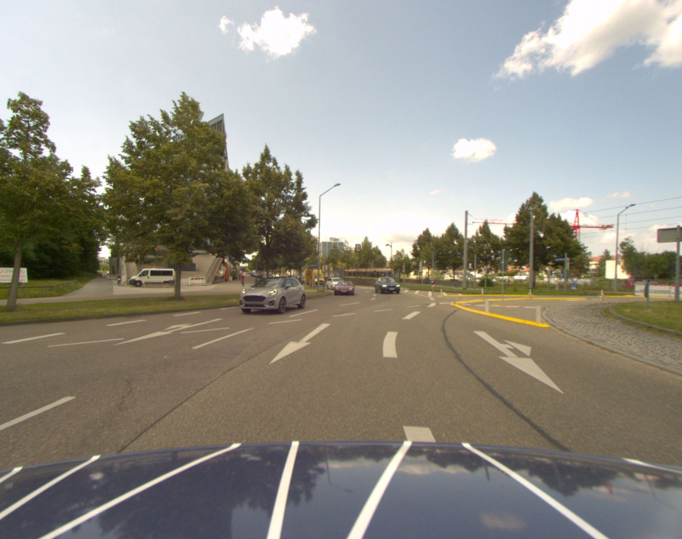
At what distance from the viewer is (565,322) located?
1227 cm

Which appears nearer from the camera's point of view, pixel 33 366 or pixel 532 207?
pixel 33 366

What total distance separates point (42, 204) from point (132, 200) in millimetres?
6196

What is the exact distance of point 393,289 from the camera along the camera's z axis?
1312 inches

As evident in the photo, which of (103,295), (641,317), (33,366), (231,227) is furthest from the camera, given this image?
(103,295)

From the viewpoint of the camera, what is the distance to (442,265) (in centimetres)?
7927

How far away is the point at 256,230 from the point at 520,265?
51.3 m

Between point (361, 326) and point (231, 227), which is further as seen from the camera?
point (231, 227)

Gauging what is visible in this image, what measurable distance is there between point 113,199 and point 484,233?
204ft

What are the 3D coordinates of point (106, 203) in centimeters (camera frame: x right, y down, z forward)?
(-1294, -364, 1668)

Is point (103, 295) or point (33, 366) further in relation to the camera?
point (103, 295)

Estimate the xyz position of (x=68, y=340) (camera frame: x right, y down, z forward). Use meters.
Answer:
(-7.11, 1.85, 7.68)

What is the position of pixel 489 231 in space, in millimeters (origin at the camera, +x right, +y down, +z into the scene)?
(26421, -6826, 65362)

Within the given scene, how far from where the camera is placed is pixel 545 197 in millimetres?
56322

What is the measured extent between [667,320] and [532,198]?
167 feet

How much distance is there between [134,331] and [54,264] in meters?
66.5

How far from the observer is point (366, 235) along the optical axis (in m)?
59.3

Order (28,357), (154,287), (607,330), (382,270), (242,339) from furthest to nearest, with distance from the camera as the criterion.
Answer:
1. (382,270)
2. (154,287)
3. (607,330)
4. (242,339)
5. (28,357)

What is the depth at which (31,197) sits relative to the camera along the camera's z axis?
10.9 meters

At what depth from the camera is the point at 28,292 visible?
18344mm

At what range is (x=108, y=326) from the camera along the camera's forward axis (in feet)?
32.9

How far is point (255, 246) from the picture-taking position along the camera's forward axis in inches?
867

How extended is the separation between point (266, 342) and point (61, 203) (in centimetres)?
1128
